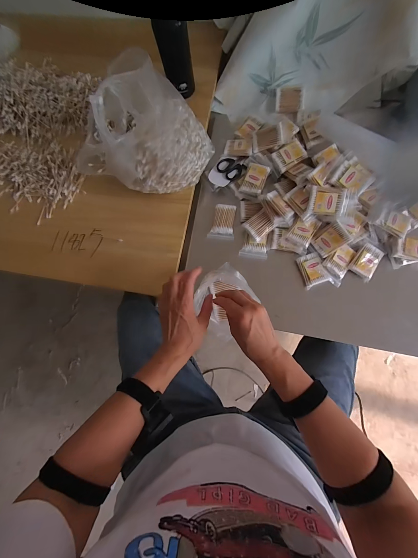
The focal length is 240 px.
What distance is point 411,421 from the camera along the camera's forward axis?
2.811ft

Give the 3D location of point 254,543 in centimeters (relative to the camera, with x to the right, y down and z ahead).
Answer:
(3.8, 21.9, 20.0)

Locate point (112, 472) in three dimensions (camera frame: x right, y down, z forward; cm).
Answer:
(-11.2, 22.5, 28.1)

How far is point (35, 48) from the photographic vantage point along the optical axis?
681mm

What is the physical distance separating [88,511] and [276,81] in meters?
0.87

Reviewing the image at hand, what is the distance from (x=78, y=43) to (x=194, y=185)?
63.3 centimetres

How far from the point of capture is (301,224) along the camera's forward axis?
1.795ft

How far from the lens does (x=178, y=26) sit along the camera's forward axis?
47.7 centimetres

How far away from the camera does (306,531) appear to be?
215mm

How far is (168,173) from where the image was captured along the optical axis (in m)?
0.50

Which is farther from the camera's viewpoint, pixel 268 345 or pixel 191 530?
pixel 268 345

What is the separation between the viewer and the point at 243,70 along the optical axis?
0.60 m

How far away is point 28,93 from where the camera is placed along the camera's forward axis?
1.908 ft

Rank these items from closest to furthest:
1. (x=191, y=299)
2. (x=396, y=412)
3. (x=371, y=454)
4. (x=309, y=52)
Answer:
(x=371, y=454), (x=191, y=299), (x=309, y=52), (x=396, y=412)

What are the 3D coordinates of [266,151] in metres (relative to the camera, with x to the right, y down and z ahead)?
(0.140, -0.309, 0.585)

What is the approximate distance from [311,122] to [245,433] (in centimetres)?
66.6

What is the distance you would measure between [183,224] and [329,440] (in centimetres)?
46.6

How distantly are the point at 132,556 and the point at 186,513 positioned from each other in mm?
55

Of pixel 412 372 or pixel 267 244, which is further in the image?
pixel 412 372

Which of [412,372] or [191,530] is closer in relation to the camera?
[191,530]

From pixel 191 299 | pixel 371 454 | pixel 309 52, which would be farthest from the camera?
pixel 309 52

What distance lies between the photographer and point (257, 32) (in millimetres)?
551

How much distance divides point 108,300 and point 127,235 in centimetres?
57.7
